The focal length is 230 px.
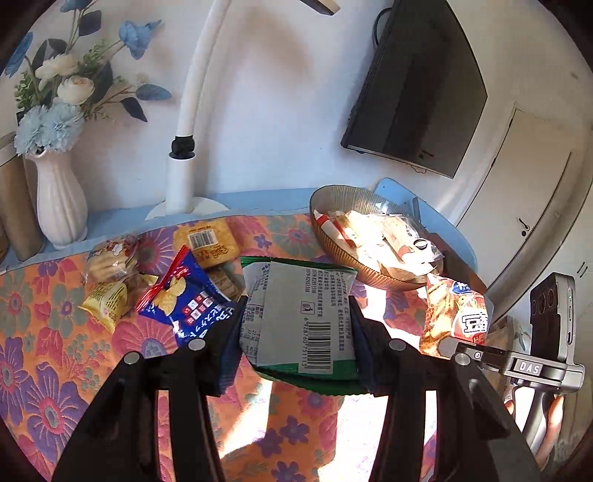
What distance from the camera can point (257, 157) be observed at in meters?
0.456

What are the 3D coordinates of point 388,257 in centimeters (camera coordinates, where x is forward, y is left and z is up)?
(35.4, -15.0, -2.1)

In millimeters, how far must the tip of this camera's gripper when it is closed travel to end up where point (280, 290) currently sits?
29

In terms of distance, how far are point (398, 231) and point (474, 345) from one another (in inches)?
10.65

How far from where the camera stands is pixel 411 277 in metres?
0.335

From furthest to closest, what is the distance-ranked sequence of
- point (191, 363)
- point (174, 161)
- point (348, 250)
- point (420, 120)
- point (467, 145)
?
point (467, 145), point (420, 120), point (348, 250), point (174, 161), point (191, 363)

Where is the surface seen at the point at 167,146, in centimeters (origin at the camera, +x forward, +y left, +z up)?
(32.4, 22.2, 16.9)

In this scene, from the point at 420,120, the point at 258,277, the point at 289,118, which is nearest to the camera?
the point at 258,277

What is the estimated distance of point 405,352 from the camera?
2.66 inches

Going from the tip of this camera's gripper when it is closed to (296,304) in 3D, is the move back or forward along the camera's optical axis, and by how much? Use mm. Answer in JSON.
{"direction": "back", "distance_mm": 29}

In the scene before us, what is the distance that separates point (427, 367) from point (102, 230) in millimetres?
433

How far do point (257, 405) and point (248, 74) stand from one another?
1.561 ft

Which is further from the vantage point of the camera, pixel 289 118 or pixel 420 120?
pixel 420 120

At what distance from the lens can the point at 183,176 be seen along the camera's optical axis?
302 millimetres

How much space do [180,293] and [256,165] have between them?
0.348 meters

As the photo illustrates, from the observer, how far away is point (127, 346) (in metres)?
0.175

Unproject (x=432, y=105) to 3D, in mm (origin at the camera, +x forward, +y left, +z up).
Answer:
(486, -391, 400)

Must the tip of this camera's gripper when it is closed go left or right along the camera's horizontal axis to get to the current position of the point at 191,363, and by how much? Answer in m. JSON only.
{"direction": "left", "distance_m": 0.034}

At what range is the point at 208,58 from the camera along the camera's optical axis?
208mm

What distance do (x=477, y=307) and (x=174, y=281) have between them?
0.985 feet

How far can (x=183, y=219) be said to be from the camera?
12.41 inches

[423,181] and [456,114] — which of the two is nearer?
[456,114]

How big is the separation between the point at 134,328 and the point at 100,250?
0.314 feet

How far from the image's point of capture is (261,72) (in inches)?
12.73

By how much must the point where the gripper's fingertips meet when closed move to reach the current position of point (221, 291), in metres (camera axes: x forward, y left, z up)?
(0.101, 0.080, -0.016)

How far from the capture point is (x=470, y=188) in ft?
5.929
